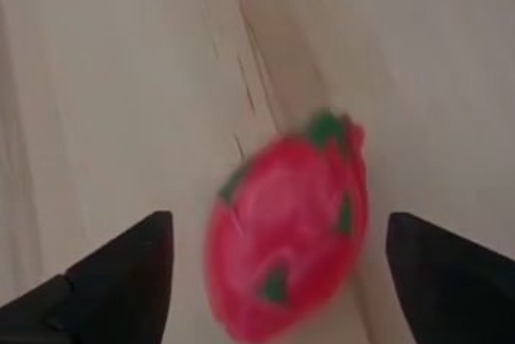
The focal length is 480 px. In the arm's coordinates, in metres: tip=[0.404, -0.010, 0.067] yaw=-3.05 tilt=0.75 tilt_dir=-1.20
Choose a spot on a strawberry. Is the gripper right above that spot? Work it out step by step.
Strawberry: pixel (289, 239)
Going straight down, the gripper lands at: (298, 255)
Gap right in the picture ≈ -0.002 m
Gap up in the picture ≈ 0.004 m
Picture right, in the arm's axes = (cos(yaw), sin(yaw)) = (cos(-3.05), sin(-3.05)) = (-0.996, -0.091)
Picture up, in the arm's axes = (-sin(yaw), cos(yaw)) = (0.091, -0.996)
Move = gap right · picture right + gap up · picture up = -0.002 · (-0.996, -0.091) + 0.004 · (0.091, -0.996) = (0.002, -0.004) m
Goal = tip + move = (0.404, -0.010) + (0.002, -0.004) = (0.406, -0.014) m
Length of the move = √(0.002² + (-0.004)²) = 0.004 m
Lined up (within 0.02 m)? 0.004 < 0.02, so yes
